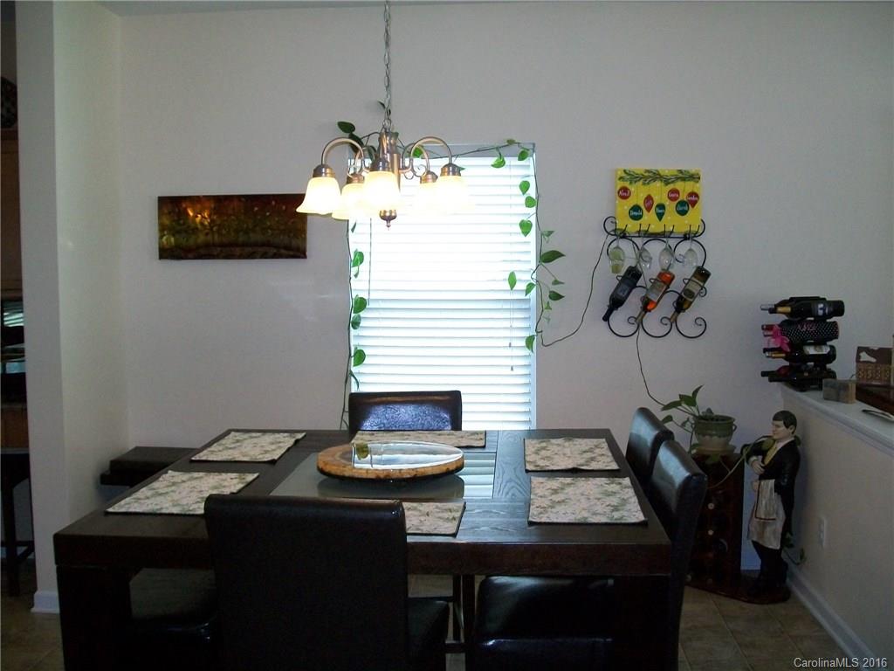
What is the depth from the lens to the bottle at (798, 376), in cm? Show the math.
Opposite edges: (760, 373), (836, 377)
Real size across the line of sight ≈ 33.8 cm
Size in the image = sqrt((836 - 760)^2 + (377 - 373)^2) = 76 px
Focal length ≈ 930 px
Depth = focal length * real size / size in the image = 930 * 33.8 / 76 = 413.6 cm
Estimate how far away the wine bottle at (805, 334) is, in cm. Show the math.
Opposite edges: (762, 332), (839, 332)
Real size across the line of sight ≈ 34.2 cm
Size in the image = 839 - 762 = 77 px
Depth = focal length * real size / size in the image = 930 * 34.2 / 77 = 413.1 cm
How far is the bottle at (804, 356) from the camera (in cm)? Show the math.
Opposite edges: (763, 354), (836, 354)
Real size across the line of sight ≈ 32.5 cm
Size in the image = 836 - 763 = 73 px
Depth = focal length * real size / size in the image = 930 * 32.5 / 73 = 414.0 cm
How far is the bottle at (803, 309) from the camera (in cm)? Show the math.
Opposite edges: (761, 307), (844, 307)
Real size across the line of sight ≈ 37.1 cm
Size in the image = 844 - 761 = 83 px
Depth = focal length * real size / size in the image = 930 * 37.1 / 83 = 415.7 cm
